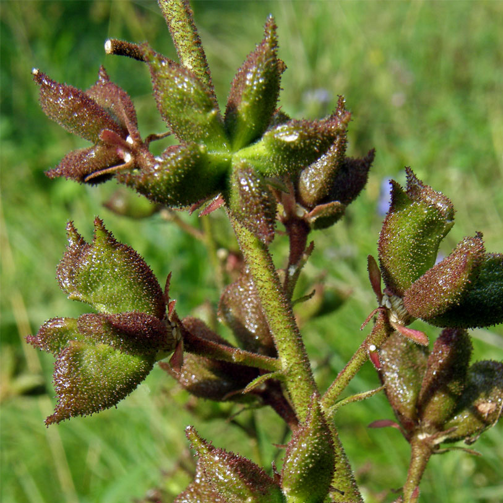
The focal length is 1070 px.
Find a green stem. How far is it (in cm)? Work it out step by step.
Position in the image: (289, 345)
Endpoints: (229, 211), (351, 498)
Apparent span = sqrt((351 - 229)**2 + (498 - 211)**2) = 312 px
Real span ~ 3.4 cm
Distance from the camera = focal length * real span / apparent span = 1070 * 3.4 / 312 = 11.7 cm
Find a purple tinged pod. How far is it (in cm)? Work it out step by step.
Position in the image: (109, 331)
Endpoints: (91, 413), (112, 235)
Apparent span = sqrt((112 - 91)**2 + (413 - 235)**2) = 179 px
Real span ~ 1.8 cm
Distance from the camera = focal length * real span / apparent span = 1070 * 1.8 / 179 = 10.8 cm
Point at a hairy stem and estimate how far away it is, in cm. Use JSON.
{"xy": [409, 496], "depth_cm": 12.3}
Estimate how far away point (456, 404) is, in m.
0.125
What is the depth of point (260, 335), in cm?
12.8
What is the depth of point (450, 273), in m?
0.107
